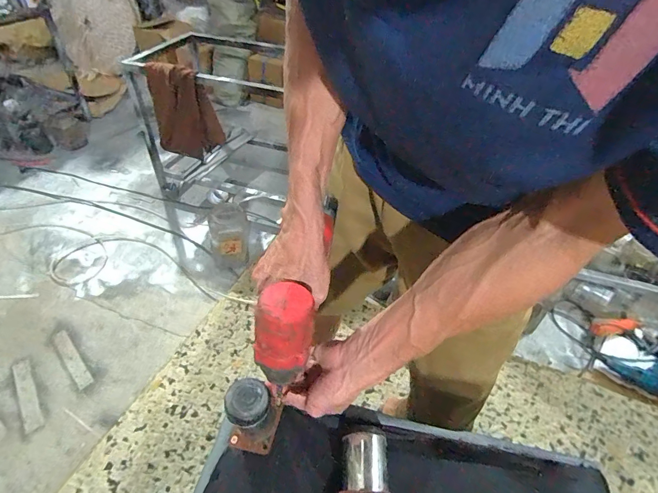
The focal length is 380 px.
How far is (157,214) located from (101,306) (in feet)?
1.774

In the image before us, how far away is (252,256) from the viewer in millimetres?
1599

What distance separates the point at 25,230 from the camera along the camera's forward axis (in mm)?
1672

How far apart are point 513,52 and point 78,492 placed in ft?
4.099

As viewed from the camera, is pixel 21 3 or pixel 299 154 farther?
pixel 21 3

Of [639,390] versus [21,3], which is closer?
[639,390]

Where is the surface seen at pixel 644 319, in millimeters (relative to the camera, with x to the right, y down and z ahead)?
(1159, 267, 1394)

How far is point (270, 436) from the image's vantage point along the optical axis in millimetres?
478

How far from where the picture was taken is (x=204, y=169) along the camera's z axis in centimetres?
179.4

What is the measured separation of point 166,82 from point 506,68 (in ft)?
4.870

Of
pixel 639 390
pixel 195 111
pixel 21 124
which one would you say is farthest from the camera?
pixel 21 124

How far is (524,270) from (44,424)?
1.342 m

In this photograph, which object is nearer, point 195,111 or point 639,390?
point 639,390

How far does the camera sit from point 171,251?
1592mm

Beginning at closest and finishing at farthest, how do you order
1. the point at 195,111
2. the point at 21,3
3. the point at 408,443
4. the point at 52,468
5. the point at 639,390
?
the point at 408,443 < the point at 52,468 < the point at 639,390 < the point at 195,111 < the point at 21,3

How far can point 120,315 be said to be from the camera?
4.388ft

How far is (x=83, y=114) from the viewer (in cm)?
230.4

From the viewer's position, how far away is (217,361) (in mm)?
1201

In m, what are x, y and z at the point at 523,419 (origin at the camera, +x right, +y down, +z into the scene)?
(0.563, 0.502, 1.098)

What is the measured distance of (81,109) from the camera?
2.311 meters

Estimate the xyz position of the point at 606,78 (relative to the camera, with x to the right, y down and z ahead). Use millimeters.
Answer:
(112, -68, 154)

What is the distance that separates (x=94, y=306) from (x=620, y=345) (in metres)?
1.872

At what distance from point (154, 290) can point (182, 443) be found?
0.596 m
